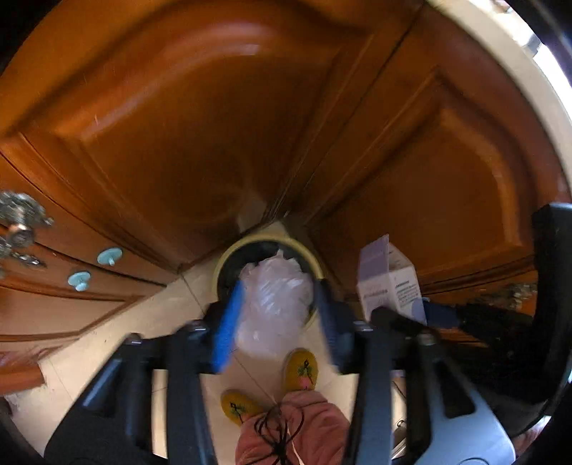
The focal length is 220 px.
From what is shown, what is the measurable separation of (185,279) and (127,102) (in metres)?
0.654

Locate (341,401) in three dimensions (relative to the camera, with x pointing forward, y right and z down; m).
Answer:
(0.628, 0.238, 0.677)

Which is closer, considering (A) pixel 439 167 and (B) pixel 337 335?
(B) pixel 337 335

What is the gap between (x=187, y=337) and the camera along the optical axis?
0.070 m

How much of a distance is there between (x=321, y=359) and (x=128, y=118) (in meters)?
0.817

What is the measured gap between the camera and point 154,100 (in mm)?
104

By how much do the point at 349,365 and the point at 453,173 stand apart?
0.262 m

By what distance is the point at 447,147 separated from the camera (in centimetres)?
19.3

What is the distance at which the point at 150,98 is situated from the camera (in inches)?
3.96

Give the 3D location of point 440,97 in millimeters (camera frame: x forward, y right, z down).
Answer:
(165, 182, -148)

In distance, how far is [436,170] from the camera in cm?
22.6

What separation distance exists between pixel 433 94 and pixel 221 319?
0.292m

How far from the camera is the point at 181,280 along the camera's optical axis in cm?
65.0

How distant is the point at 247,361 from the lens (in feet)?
2.037

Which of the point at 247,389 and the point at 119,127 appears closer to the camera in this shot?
the point at 119,127

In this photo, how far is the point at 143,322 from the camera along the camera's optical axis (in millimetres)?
572

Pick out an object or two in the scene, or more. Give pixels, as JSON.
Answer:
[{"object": "round yellow-rimmed trash bin", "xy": [228, 256]}, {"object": "carton", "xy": [389, 283]}, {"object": "crumpled clear plastic bag", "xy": [272, 303]}]

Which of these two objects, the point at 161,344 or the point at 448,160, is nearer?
the point at 161,344
